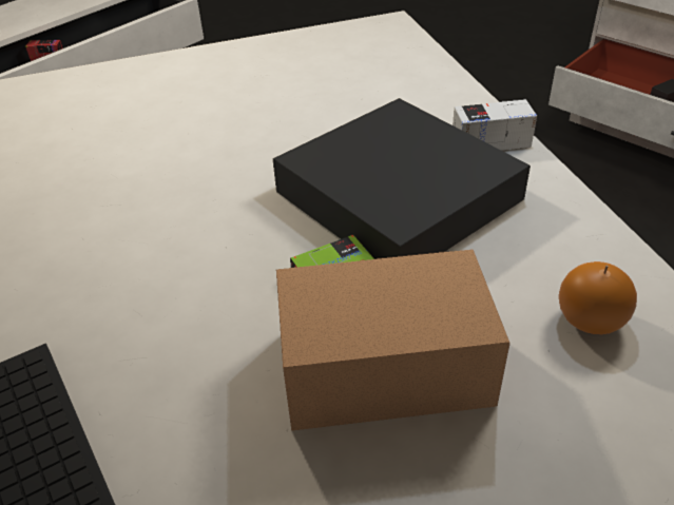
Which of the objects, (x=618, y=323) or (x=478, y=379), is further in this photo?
(x=618, y=323)

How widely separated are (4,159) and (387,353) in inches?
29.10

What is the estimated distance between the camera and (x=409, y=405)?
26.41 inches

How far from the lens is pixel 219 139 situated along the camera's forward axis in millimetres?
1079

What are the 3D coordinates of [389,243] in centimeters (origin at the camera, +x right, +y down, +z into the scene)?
(6.1, -1.1, 80.4)

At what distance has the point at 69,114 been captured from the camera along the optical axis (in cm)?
115.3

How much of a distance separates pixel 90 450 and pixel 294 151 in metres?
0.470

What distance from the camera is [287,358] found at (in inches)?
24.40

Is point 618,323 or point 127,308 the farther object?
point 127,308

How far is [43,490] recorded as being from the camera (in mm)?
620

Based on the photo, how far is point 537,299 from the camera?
2.618 ft

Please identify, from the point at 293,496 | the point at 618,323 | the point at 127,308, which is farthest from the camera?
the point at 127,308

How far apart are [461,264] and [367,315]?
0.120m

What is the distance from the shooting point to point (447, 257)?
2.339ft

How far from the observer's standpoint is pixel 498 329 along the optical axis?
0.637 metres

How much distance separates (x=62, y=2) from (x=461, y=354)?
1453 millimetres

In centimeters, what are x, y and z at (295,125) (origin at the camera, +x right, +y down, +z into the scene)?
(-6.5, -20.1, 110.2)

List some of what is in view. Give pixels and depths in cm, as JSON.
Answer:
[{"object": "box", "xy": [498, 123], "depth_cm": 99.8}, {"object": "keyboard", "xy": [21, 474], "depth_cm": 63.3}]
